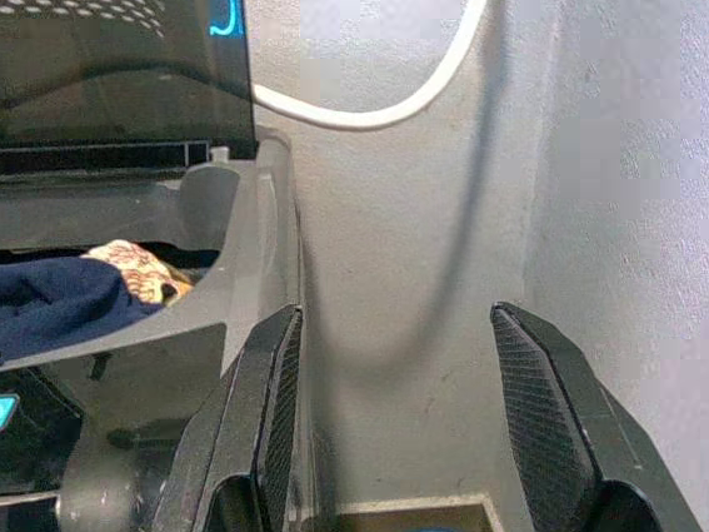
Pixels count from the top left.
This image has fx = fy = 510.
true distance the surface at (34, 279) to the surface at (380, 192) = 42 cm.
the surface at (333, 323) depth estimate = 75 cm.
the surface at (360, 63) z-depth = 60 cm.
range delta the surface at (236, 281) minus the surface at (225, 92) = -18 cm.
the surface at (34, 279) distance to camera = 35 cm.
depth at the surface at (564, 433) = 8 cm.
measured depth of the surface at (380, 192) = 67 cm.
